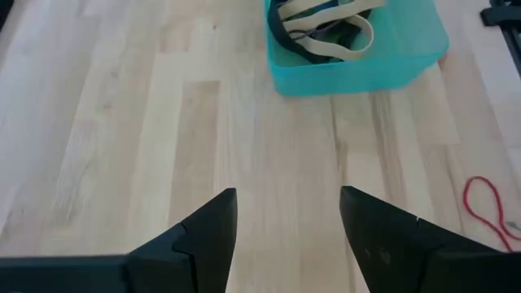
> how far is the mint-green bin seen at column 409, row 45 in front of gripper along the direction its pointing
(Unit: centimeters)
25.7
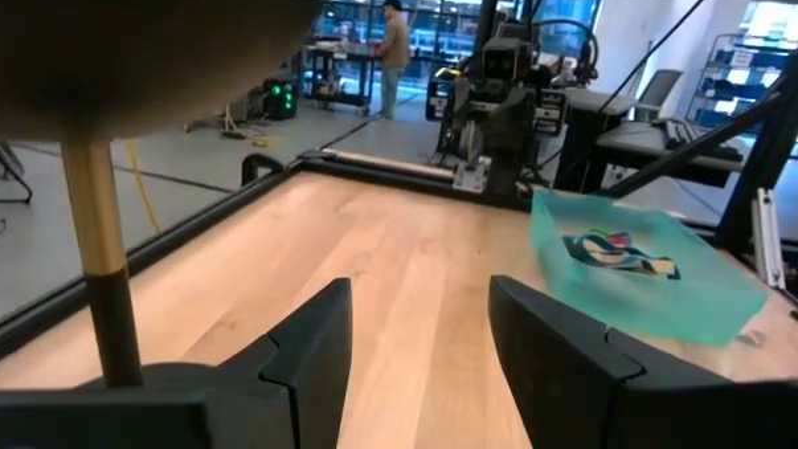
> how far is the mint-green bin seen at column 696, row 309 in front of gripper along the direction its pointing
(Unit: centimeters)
25.5
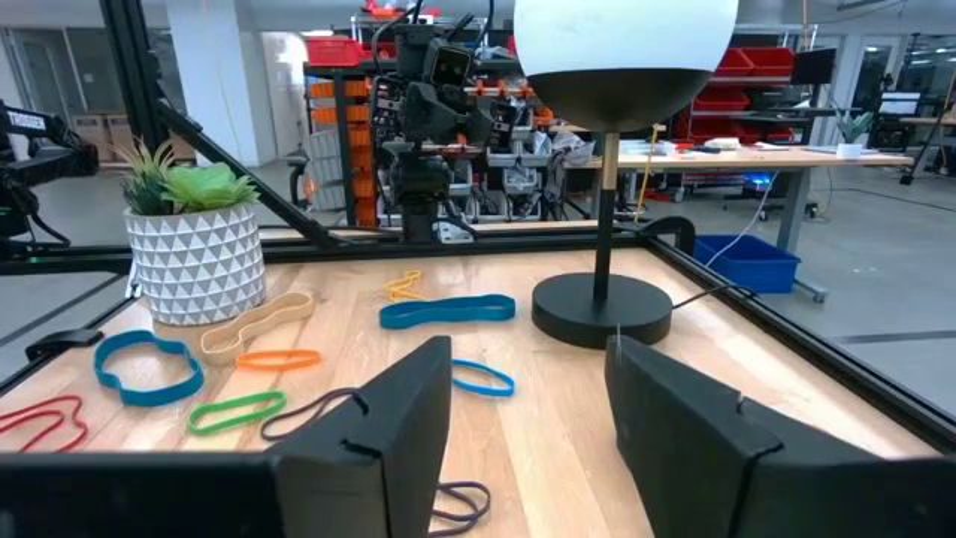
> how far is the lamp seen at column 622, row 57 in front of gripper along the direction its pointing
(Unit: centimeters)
32.2
